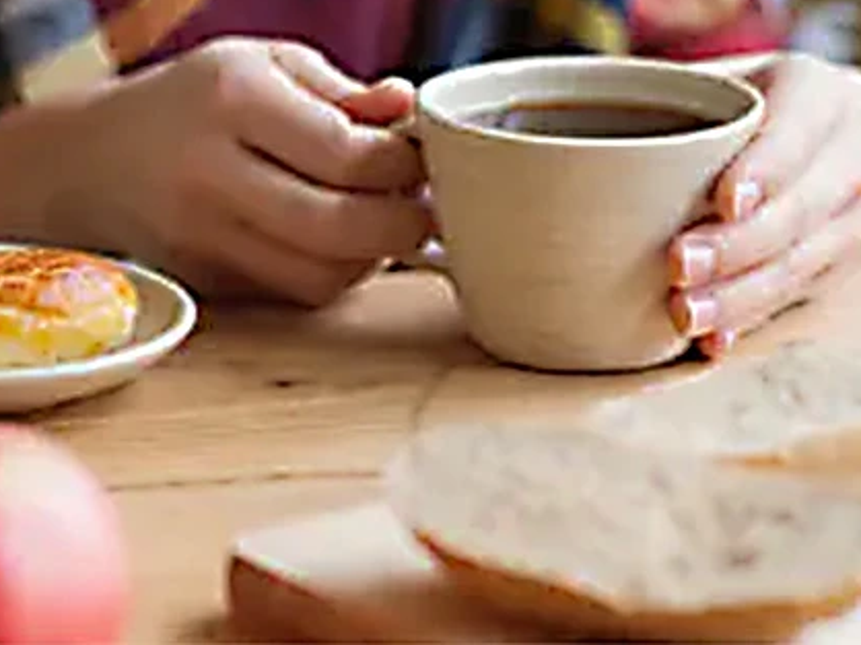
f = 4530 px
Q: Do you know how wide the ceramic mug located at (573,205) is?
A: Close to 0.3 feet.
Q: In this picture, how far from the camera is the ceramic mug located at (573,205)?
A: The camera is 4.1 feet from the ceramic mug located at (573,205).
